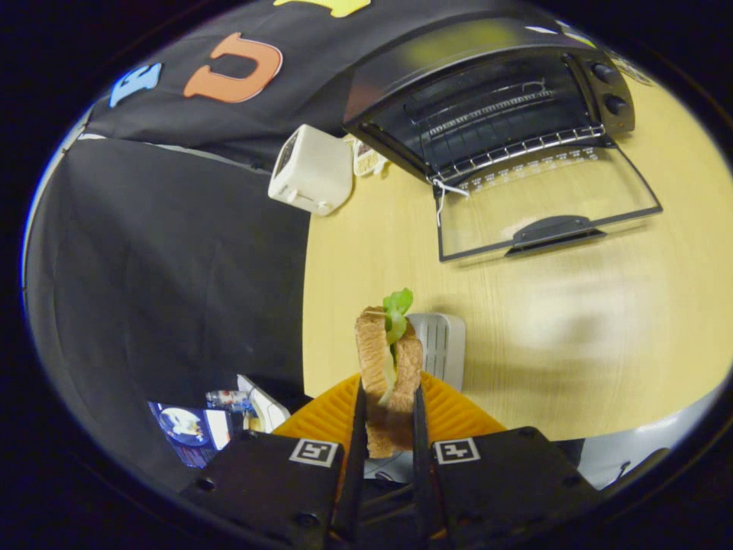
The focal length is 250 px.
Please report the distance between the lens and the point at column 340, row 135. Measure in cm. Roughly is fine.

About 65 centimetres.

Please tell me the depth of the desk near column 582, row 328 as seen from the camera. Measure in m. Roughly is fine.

About 0.18 metres.

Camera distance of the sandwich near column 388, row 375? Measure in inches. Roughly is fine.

About 5 inches.

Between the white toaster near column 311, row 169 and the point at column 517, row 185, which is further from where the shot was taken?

The white toaster near column 311, row 169.

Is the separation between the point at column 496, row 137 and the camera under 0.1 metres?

No.

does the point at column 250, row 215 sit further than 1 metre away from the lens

No.

